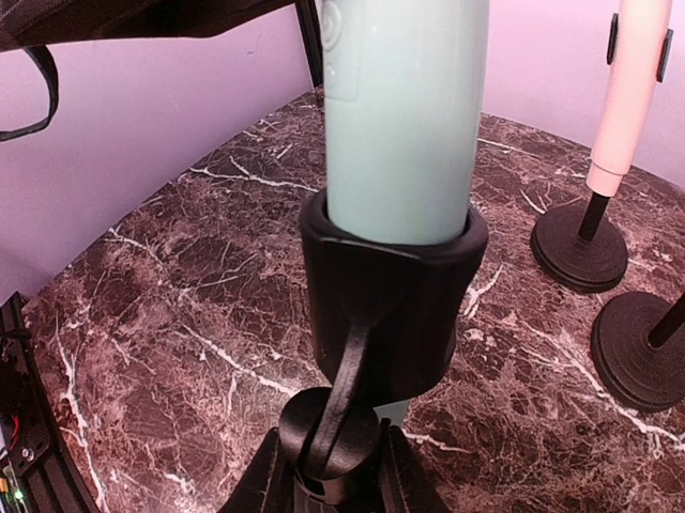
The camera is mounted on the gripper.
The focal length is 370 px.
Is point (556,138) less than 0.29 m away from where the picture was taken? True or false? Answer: false
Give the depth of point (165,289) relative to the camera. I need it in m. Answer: Somewhere near 0.380 m.
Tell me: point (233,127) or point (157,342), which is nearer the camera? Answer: I'd say point (157,342).
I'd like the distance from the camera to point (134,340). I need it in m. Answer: Around 0.337 m.
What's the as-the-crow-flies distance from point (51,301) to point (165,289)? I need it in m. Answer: 0.203 m or so.
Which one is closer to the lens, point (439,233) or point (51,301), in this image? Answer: Point (439,233) is in front.
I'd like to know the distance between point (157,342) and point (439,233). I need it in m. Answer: Straight line: 0.338 m.
